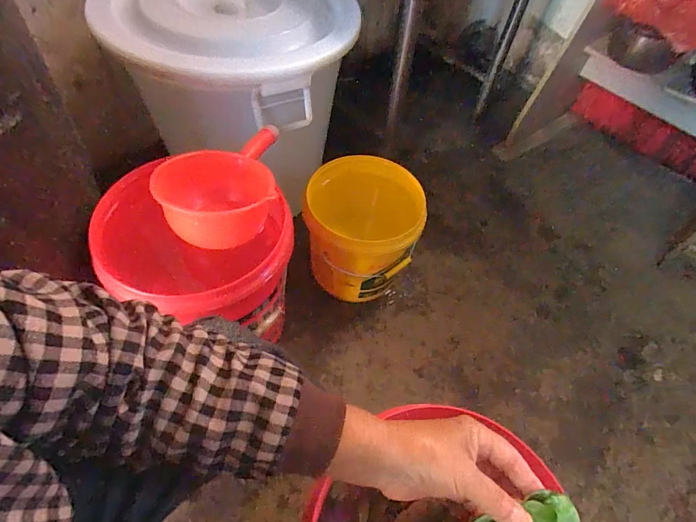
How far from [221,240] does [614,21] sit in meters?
1.13

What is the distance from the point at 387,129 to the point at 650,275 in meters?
0.91

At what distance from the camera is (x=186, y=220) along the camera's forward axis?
55.3cm

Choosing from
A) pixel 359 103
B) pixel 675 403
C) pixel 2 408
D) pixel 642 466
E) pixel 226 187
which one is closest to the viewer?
pixel 2 408

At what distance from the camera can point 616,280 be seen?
1.09 m

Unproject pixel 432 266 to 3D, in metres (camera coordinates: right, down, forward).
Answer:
(0.225, 0.014, 1.052)

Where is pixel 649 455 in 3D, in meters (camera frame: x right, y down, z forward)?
(0.618, 0.399, 0.813)

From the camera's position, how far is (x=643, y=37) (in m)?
0.98

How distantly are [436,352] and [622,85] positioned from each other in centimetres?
92.8

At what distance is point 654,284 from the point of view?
1104mm

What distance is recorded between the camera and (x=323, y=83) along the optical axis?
2.349ft

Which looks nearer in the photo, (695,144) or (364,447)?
(364,447)

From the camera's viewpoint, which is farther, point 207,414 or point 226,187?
point 226,187

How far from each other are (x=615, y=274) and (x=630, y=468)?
20.50 inches

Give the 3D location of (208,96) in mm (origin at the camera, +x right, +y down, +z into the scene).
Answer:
(-246, -292, 703)

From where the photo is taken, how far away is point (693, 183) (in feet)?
4.07

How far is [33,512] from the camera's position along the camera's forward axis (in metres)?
0.25

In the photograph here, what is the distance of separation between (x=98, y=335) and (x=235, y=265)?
1.427ft

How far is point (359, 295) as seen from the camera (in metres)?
0.94

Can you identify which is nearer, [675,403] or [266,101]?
[266,101]

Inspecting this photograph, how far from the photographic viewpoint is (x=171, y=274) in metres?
0.66

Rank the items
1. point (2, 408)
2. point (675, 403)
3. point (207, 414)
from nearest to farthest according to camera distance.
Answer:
point (2, 408)
point (207, 414)
point (675, 403)

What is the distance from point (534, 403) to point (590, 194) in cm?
87.7
